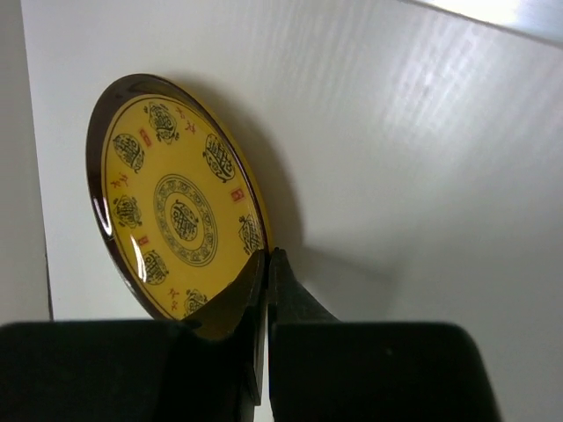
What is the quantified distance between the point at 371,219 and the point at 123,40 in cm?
15.7

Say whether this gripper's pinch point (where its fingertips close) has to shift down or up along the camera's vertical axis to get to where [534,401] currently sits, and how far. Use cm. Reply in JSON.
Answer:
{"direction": "down", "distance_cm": 4.2}

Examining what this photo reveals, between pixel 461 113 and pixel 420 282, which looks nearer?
pixel 461 113

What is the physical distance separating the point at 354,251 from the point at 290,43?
8.1 centimetres

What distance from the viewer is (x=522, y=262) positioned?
0.10 meters

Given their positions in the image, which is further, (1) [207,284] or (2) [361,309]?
(1) [207,284]

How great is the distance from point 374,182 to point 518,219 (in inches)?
1.75

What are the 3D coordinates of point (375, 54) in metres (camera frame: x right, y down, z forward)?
(0.029, -0.051, 0.110)

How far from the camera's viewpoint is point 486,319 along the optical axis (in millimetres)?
113

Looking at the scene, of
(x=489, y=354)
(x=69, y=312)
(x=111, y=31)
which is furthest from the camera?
(x=69, y=312)

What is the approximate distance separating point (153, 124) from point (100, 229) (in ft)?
0.31

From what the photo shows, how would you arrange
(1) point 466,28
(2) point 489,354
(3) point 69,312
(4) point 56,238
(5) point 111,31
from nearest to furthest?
(1) point 466,28
(2) point 489,354
(5) point 111,31
(4) point 56,238
(3) point 69,312

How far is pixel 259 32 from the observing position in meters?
0.13

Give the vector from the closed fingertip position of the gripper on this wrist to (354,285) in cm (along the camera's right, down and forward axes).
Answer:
(3.4, 1.0, -1.0)

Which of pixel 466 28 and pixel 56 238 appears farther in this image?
pixel 56 238

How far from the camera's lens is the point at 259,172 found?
152mm

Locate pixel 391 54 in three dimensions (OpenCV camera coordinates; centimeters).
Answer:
(3.4, -4.9, 10.7)

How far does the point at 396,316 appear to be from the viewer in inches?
5.21

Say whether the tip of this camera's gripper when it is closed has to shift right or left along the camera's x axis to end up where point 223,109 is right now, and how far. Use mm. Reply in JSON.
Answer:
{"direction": "left", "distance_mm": 21}

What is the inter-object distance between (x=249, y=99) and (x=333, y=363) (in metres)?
0.13

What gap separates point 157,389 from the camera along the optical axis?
3.0 cm

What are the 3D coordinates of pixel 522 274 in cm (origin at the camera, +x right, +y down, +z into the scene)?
(7.2, 1.8, 10.3)

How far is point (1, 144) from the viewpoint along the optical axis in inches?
12.34

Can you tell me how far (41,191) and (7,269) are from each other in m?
0.15

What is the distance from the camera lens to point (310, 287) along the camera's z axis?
0.15 metres

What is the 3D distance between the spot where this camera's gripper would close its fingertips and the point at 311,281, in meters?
0.02

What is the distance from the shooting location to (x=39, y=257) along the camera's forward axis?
0.40 m
